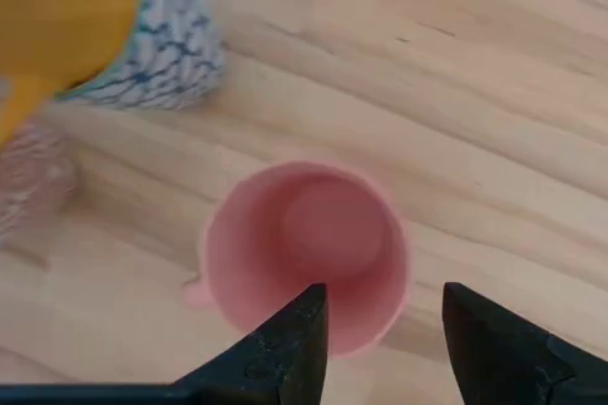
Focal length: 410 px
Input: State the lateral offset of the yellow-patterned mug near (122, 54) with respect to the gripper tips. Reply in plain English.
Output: About 4.0 inches left.
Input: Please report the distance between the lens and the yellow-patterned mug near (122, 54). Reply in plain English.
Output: Approximately 6.2 inches.
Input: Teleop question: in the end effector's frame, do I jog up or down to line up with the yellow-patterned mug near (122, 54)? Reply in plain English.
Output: Go up.
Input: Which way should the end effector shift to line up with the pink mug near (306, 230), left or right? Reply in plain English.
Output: From what I can see, left.
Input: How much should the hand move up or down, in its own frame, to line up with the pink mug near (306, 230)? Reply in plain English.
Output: The gripper should go 1.5 inches down.
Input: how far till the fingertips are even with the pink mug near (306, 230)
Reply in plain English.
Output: Approx. 6.1 inches.
